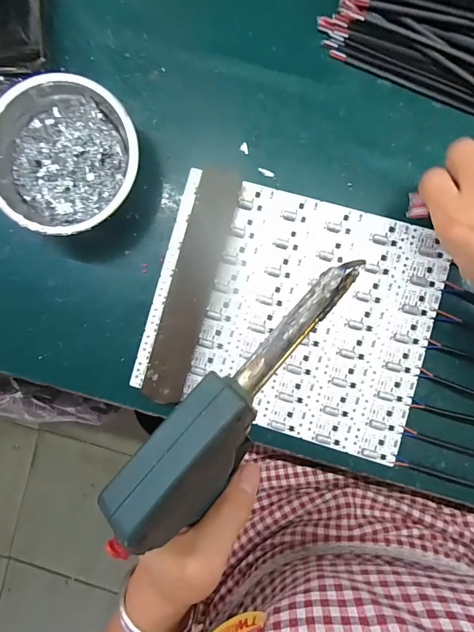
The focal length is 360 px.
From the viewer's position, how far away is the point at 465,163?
0.241 meters

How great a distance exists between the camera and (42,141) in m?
0.321

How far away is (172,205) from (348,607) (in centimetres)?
32.1

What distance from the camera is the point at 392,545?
33.1 centimetres

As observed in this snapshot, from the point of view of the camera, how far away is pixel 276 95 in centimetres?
31.8

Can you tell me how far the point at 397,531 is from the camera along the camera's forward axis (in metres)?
0.337

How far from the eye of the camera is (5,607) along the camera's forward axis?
3.447 ft

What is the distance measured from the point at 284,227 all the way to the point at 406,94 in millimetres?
157

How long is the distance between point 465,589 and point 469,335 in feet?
0.589

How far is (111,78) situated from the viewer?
1.080 ft

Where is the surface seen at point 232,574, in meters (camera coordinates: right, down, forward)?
(-0.004, 0.267, 0.367)

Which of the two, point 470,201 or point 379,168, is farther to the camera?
point 379,168

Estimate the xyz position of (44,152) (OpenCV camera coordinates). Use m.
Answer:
(-0.175, -0.149, 0.324)

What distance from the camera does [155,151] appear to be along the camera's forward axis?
0.326 meters

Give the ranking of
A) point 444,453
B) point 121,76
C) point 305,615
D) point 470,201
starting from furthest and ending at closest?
point 121,76, point 444,453, point 470,201, point 305,615

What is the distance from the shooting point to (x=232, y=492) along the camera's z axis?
205 millimetres

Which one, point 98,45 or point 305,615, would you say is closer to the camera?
point 305,615

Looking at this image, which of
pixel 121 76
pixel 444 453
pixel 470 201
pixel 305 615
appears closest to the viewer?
pixel 305 615

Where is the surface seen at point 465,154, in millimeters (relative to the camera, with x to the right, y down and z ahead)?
(157, -111, 244)

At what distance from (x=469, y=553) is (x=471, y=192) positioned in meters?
0.329

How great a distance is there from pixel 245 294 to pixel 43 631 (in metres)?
1.363

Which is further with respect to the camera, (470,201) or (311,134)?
(311,134)

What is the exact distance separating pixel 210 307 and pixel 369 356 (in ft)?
0.473
